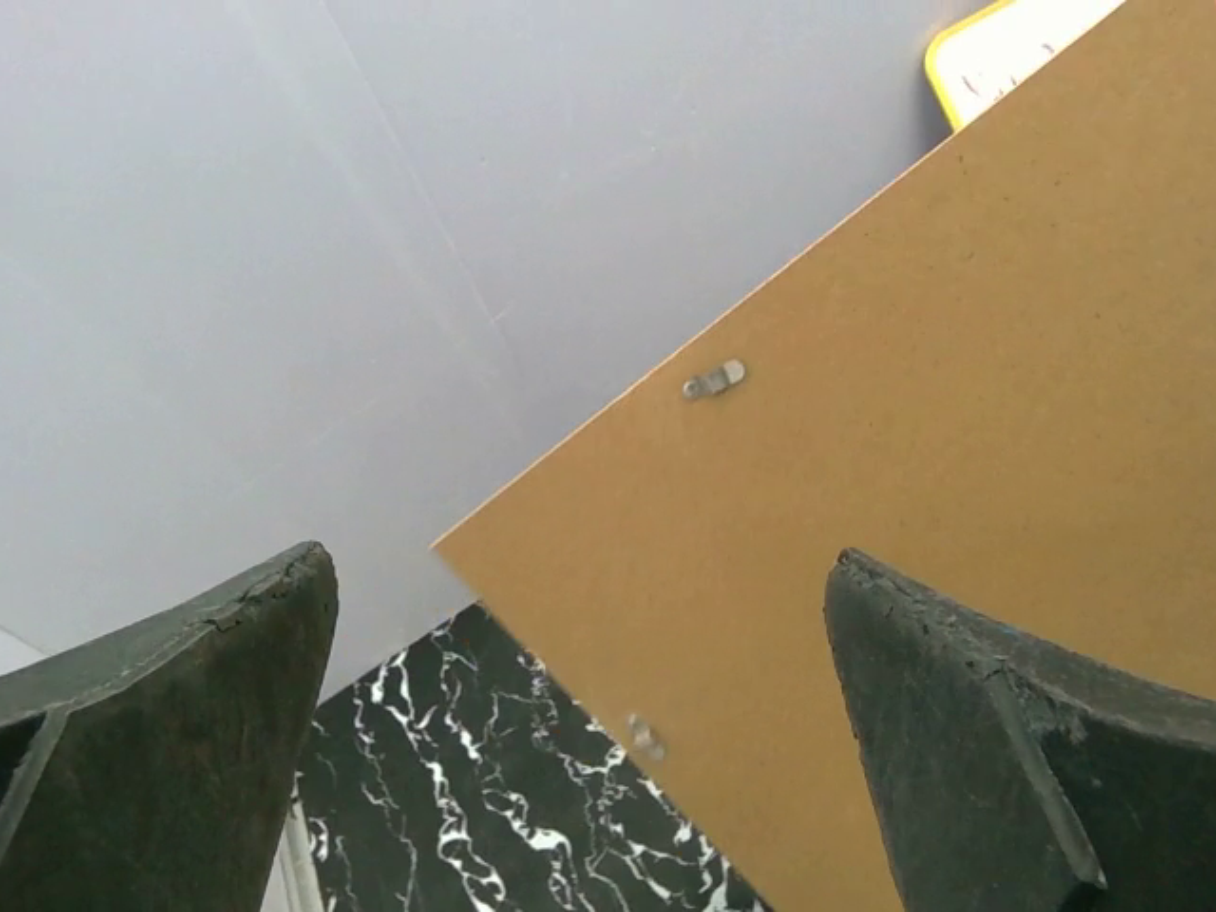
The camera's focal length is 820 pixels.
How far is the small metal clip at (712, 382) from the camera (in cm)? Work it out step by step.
True size ≈ 2.3 cm
Edges: (684, 396), (744, 368)
Apparent size = sqrt((744 - 684)^2 + (396 - 368)^2) = 66 px
Distance from the camera = focal length * true size / apparent size = 820 * 2.3 / 66 = 28.6 cm
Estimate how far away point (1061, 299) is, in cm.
26.3
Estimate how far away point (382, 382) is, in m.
0.608
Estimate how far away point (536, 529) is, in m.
0.319
